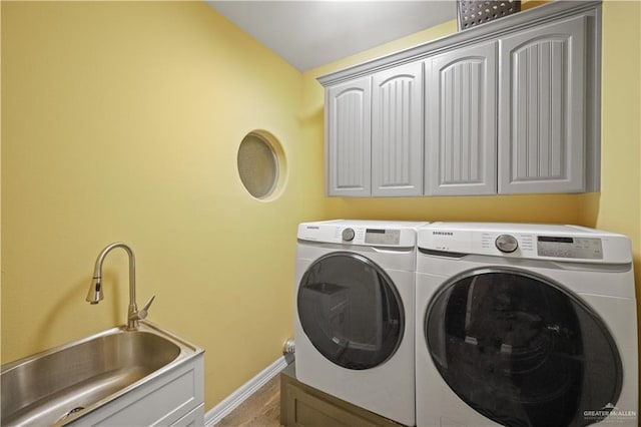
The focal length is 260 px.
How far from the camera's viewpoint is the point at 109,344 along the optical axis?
3.72ft

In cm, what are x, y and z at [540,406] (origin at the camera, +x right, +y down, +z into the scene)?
(82, 72, 96)

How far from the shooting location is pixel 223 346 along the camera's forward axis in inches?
67.3

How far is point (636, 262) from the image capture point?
3.28 ft

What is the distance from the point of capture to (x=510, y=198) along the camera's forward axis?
1.61 meters

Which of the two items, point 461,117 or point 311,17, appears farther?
point 311,17

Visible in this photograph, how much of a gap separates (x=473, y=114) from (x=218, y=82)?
154 centimetres

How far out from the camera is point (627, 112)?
102 centimetres

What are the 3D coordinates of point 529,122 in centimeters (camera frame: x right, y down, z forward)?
(104, -45, 128)

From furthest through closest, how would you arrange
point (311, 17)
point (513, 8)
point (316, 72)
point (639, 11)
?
1. point (316, 72)
2. point (311, 17)
3. point (513, 8)
4. point (639, 11)

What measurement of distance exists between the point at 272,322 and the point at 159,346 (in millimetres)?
1073

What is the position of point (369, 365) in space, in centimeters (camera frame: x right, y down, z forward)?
(24, 75, 128)

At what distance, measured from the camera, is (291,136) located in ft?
7.50

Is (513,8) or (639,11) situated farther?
(513,8)

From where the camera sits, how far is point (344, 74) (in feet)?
6.00

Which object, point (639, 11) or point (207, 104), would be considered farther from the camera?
point (207, 104)

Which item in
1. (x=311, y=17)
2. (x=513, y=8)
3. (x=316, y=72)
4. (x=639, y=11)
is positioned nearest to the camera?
(x=639, y=11)

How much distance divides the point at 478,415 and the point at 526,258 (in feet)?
2.20

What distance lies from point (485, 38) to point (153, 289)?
220 centimetres

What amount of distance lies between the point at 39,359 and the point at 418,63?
227 cm

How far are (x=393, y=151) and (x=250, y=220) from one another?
43.2 inches

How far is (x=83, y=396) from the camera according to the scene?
102 centimetres

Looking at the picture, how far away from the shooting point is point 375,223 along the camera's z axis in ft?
5.05
